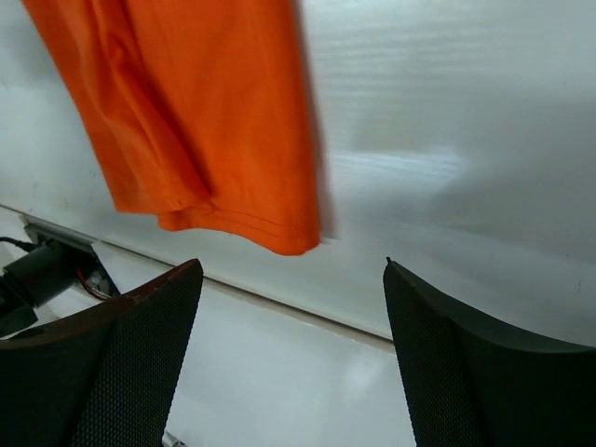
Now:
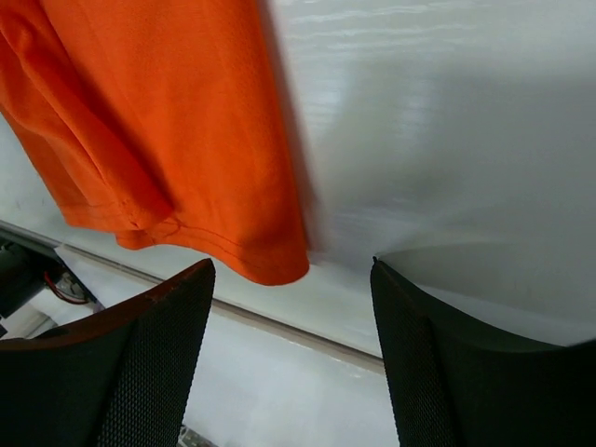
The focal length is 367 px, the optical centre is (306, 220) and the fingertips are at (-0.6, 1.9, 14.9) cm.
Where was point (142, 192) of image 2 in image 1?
[188, 177]
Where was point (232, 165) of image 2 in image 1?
[264, 154]
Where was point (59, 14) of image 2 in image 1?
[144, 34]
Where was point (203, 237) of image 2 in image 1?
[233, 218]
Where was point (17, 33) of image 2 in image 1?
[113, 50]
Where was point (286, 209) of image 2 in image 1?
[304, 192]
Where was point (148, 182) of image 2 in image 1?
[193, 170]
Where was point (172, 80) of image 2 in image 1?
[225, 87]
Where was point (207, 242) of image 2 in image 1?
[235, 223]
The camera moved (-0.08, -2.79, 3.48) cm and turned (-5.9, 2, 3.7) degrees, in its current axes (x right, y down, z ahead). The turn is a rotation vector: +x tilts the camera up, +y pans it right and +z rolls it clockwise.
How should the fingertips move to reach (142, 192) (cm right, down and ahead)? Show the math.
Match in image 1: (188, 177)
Lens distortion: small
Corrected for the turn = (188, 177) rotated by (5.9, -2, -3.7) degrees = (168, 146)
Parallax in y = 146 - 192 = -46 px
Pixels from centre = 146 - 220 = -74 px
Depth = (focal length · move down - pixels from centre · move ahead) / parallax = (367 · (-2.79) - (-74) · 3.48) / (-46) = (-1023.93 - (-257.52)) / (-46) = -766.41 / (-46) = 16.7 cm
Right of the camera = (x - centre x) · depth / focal length = (142 - 306) · 16.7 / 367 = -7.5 cm
Down from the camera = (y - centre y) · depth / focal length = (192 - 220) · 16.7 / 367 = -1.3 cm
From the fingertips = (right, down, depth) - fingertips = (-7.5, -1.3, 16.7) - (-0.6, 1.9, 14.9) = (-6.9, -3.2, 1.8) cm
Between the fingers? no
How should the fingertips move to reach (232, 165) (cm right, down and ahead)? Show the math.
Match in image 1: (264, 154)
Lens distortion: small
Corrected for the turn = (264, 154) rotated by (5.9, -2, -3.7) degrees = (244, 117)
Parallax in y = 117 - 165 = -48 px
Pixels from centre = 117 - 220 = -103 px
Depth = (focal length · move down - pixels from centre · move ahead) / parallax = (367 · (-2.79) - (-103) · 3.48) / (-48) = (-1023.93 - (-358.44)) / (-48) = -665.49 / (-48) = 13.9 cm
Right of the camera = (x - centre x) · depth / focal length = (232 - 306) · 13.9 / 367 = -2.8 cm
Down from the camera = (y - centre y) · depth / focal length = (165 - 220) · 13.9 / 367 = -2.1 cm
From the fingertips = (right, down, depth) - fingertips = (-2.8, -2.1, 13.9) - (-0.6, 1.9, 14.9) = (-2.2, -4.0, -1.0) cm
Between the fingers? no
